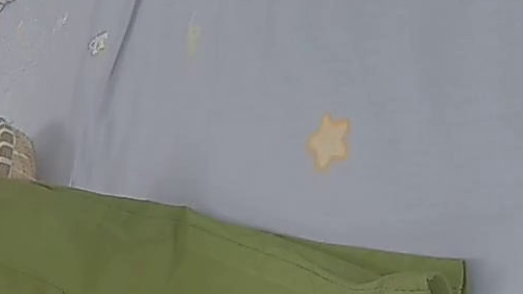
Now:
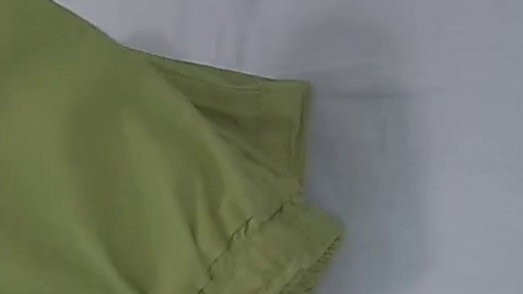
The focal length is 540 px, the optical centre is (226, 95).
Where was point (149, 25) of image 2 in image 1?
[57, 118]
